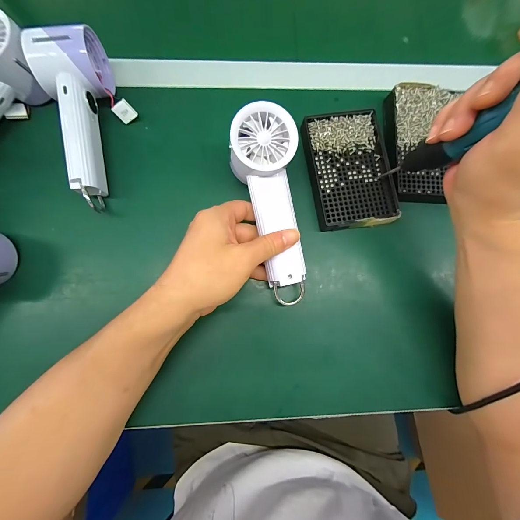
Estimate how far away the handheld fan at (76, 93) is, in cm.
26.9
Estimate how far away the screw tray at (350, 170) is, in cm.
30.3
